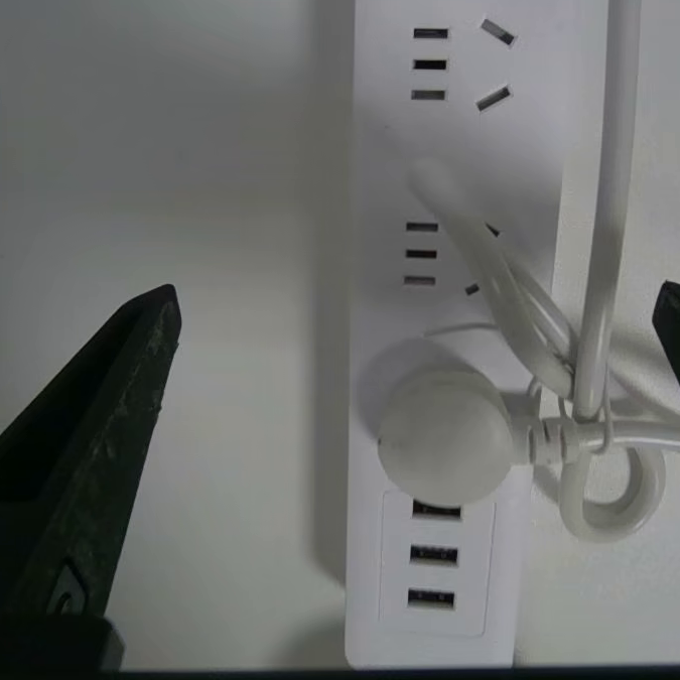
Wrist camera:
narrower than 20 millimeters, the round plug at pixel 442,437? no
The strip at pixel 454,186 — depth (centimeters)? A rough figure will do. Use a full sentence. The strip at pixel 454,186 has a depth from the camera of 15 centimeters.
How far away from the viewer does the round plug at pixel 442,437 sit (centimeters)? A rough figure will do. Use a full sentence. The round plug at pixel 442,437 has a depth from the camera of 15 centimeters.
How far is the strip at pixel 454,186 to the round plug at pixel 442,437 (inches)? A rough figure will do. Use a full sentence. Going straight from the strip at pixel 454,186 to the round plug at pixel 442,437 covers 2 inches.
